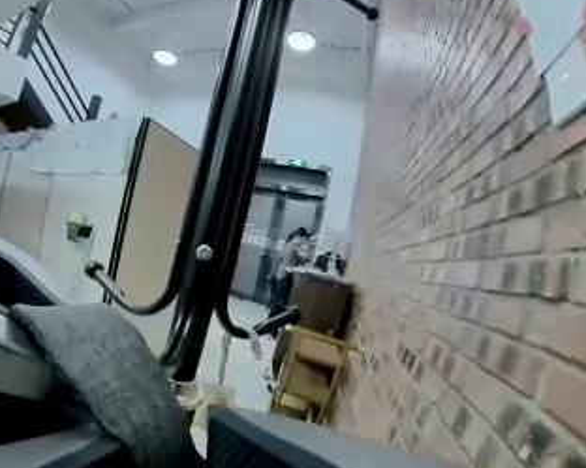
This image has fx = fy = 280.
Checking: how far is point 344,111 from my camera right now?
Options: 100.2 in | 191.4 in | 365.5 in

191.4 in

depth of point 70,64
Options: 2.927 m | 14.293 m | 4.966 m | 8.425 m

2.927 m

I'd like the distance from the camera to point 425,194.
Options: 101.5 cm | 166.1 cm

101.5 cm

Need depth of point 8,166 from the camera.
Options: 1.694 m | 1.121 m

1.694 m

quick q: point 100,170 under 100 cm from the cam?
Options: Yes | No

No

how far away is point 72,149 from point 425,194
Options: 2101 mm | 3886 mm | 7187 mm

2101 mm

